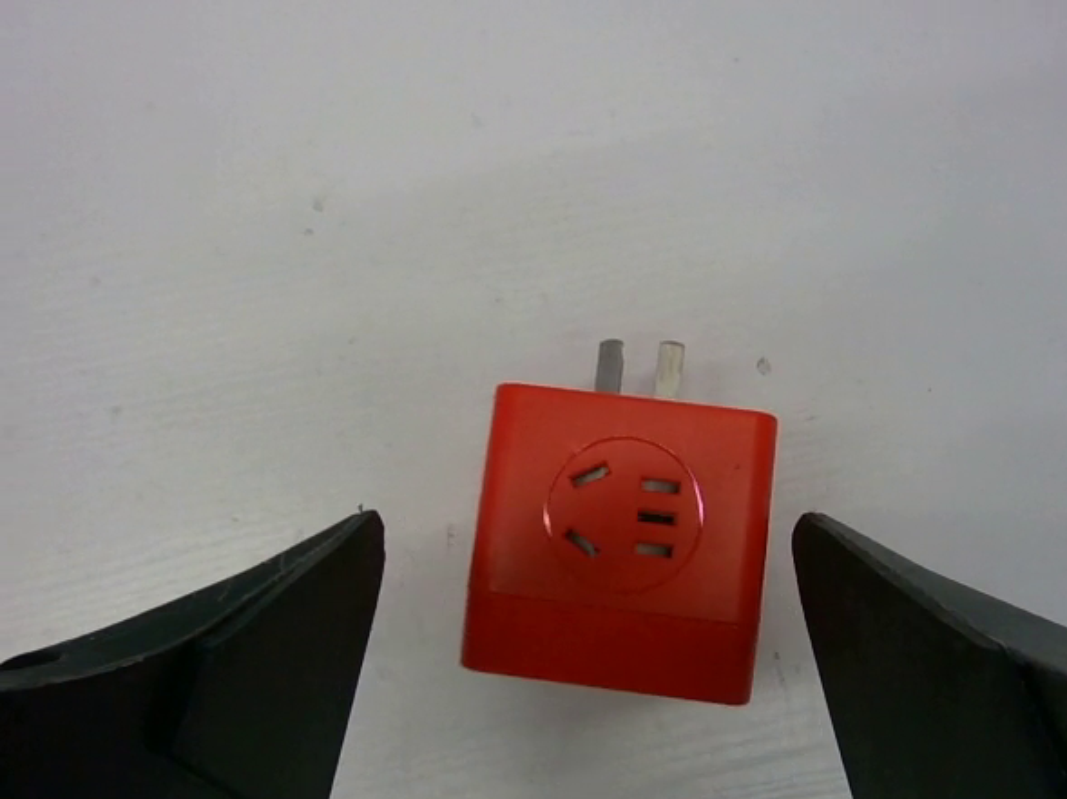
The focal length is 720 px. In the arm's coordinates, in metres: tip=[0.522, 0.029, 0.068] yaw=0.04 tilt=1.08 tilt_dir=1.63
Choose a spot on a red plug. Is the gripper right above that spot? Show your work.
Red plug: pixel (625, 553)
Where the gripper would land: (587, 531)
Offset right in the picture ~ 0.008 m
Offset up in the picture ~ -0.005 m
Picture right, in the arm's axes = (cos(yaw), sin(yaw)) = (cos(0.04), sin(0.04)) = (0.999, 0.040)
Picture up, in the arm's axes = (-sin(yaw), cos(yaw)) = (-0.040, 0.999)
Move = offset right * picture right + offset up * picture up = 0.008 * (0.999, 0.040) + (-0.005) * (-0.040, 0.999) = (0.008, -0.005) m
Target = tip + move = (0.522, 0.029) + (0.008, -0.005) = (0.530, 0.024) m
Length of the move = sqrt(0.008**2 + (-0.005)**2) = 0.009 m
Lined up (within 0.02 m)? 0.009 < 0.02, so yes
